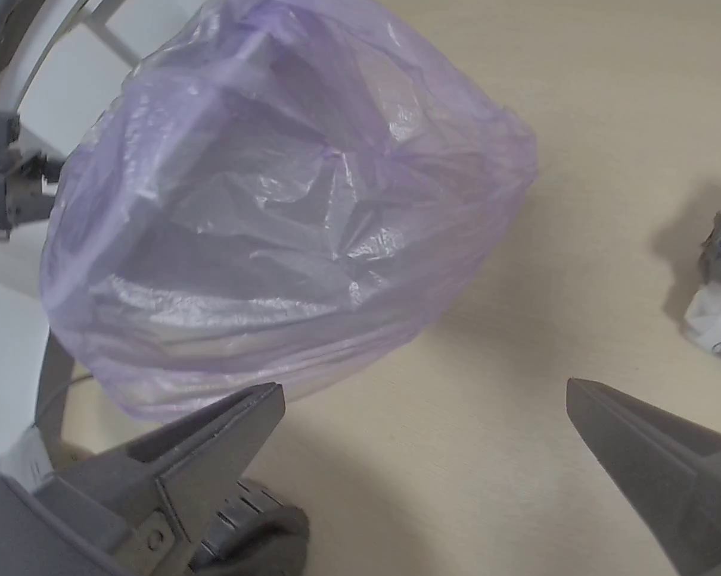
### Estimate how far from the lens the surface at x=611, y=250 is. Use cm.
about 20.6 cm

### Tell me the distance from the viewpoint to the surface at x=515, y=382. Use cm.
about 22.7 cm

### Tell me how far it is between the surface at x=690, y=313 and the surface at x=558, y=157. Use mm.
about 190 mm

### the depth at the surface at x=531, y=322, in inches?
about 9.1 in

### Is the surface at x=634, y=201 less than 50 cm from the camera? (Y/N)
Y

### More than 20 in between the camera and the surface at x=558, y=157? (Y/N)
N

